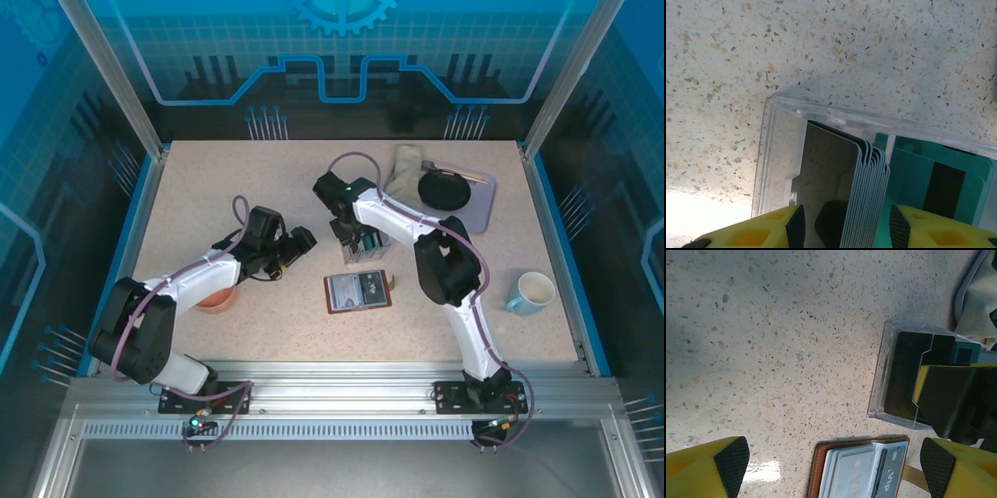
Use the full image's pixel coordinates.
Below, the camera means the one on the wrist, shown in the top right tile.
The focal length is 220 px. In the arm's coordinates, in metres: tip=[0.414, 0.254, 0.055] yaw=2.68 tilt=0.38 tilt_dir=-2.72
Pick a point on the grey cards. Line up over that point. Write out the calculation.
Grey cards: pixel (849, 183)
Going straight down, the gripper lands at: (847, 216)
Error right in the picture ≈ -0.003 m
Error up in the picture ≈ 0.020 m
Picture right, in the arm's axes = (cos(yaw), sin(yaw)) = (cos(2.68), sin(2.68)) = (-0.895, 0.445)
Picture up, in the arm's axes = (-sin(yaw), cos(yaw)) = (-0.445, -0.895)
Move = error right × picture right + error up × picture up = -0.003 × (-0.895, 0.445) + 0.020 × (-0.445, -0.895) = (-0.006, -0.019) m
New position = tip + move = (0.414, 0.254) + (-0.006, -0.019) = (0.408, 0.235) m
Distance to move = √((-0.006)² + (-0.019)²) = 0.01992 m
Already lined up (within 0.02 m)? 0.01992 < 0.02, so yes
